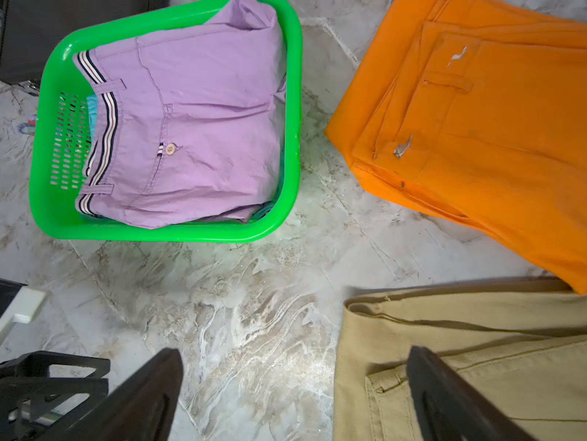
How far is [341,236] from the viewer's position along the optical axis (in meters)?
0.328

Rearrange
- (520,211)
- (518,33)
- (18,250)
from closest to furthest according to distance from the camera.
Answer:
1. (520,211)
2. (518,33)
3. (18,250)

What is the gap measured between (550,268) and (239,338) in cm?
37.3

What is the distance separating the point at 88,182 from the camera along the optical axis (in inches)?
13.33

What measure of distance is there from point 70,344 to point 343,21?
0.646 m

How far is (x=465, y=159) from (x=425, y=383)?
0.252m

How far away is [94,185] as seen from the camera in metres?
0.333

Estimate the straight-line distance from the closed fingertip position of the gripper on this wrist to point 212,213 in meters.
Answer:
0.216

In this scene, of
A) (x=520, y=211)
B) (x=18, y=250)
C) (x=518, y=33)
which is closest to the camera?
(x=520, y=211)

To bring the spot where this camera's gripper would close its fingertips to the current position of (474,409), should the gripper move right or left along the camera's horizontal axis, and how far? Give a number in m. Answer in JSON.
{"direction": "right", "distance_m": 0.046}

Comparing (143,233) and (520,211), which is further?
(143,233)

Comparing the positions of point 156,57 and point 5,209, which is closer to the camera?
point 156,57

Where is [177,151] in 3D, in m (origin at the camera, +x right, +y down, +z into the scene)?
(-0.150, -0.083, 0.321)

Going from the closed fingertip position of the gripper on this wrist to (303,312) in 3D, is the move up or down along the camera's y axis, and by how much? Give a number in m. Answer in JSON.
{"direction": "down", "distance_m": 0.064}

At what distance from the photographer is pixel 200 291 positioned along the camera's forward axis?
370 millimetres

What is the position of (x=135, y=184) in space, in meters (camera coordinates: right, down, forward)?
(-0.205, -0.043, 0.322)

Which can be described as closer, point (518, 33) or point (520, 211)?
point (520, 211)

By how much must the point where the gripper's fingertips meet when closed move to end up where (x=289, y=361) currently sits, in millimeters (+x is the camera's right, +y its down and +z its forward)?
(-7, 124, 234)

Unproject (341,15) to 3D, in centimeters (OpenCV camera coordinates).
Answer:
(7.0, -27.6, 35.5)

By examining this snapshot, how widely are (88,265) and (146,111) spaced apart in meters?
0.268

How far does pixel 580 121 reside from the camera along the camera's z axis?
24.8 cm

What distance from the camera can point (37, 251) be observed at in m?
0.457

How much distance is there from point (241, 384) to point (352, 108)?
373 millimetres

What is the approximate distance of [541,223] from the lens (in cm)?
24.1

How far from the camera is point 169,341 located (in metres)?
0.375

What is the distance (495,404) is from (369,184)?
24.3 cm

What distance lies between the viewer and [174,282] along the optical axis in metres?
0.381
